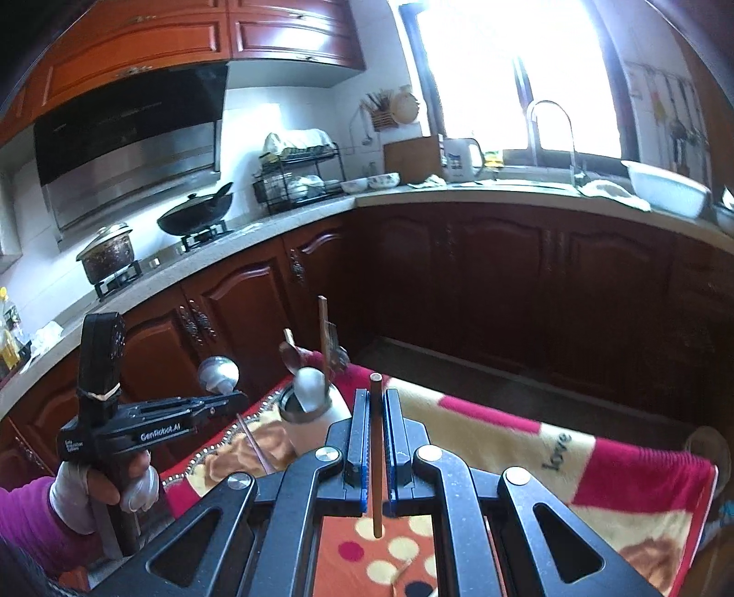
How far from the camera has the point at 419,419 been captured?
40.7 centimetres

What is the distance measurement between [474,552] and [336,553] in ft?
1.117

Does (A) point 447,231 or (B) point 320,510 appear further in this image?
(A) point 447,231

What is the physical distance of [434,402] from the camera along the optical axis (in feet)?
1.343

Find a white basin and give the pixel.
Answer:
[665,188]

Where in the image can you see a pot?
(108, 253)

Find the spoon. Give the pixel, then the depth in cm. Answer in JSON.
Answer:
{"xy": [219, 373], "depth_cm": 23.9}

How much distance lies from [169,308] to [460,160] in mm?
1310

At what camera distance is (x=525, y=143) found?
3.435ft

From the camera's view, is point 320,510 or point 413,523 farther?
point 413,523

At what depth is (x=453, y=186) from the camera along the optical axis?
0.922 metres

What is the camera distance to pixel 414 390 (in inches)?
17.21

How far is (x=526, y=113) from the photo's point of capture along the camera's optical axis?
92.8cm

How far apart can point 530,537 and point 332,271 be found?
1.162 meters

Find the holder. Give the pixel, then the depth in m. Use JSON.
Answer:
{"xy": [312, 413], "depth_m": 0.344}

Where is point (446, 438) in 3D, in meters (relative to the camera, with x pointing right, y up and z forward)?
(0.111, -0.160, 0.375)

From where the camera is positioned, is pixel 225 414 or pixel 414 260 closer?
pixel 225 414

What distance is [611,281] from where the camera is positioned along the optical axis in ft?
2.052

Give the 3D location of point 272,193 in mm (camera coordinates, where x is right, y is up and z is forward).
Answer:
(-509, 701, 1317)

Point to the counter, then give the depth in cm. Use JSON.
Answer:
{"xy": [257, 230], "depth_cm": 83.8}

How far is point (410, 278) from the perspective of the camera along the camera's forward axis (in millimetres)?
1175

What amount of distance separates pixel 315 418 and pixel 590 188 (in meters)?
0.917

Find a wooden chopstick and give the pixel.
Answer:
[376,455]
